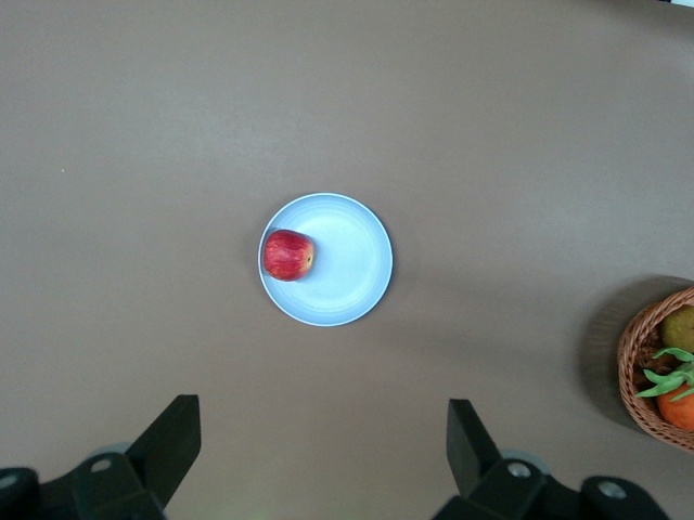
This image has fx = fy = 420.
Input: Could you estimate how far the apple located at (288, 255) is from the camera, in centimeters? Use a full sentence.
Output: Measured from the camera, the apple located at (288, 255) is 57.3 cm away.
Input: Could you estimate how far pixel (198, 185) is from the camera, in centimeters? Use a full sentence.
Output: Measured from the camera, pixel (198, 185) is 64.2 cm away.
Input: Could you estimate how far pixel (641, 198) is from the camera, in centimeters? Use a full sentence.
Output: Measured from the camera, pixel (641, 198) is 61.9 cm away.
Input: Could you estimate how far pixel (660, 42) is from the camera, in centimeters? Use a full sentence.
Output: Measured from the camera, pixel (660, 42) is 59.2 cm away.
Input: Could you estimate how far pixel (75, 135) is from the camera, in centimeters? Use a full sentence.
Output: Measured from the camera, pixel (75, 135) is 64.0 cm away.
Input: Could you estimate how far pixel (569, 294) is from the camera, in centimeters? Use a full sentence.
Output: Measured from the camera, pixel (569, 294) is 64.1 cm away.
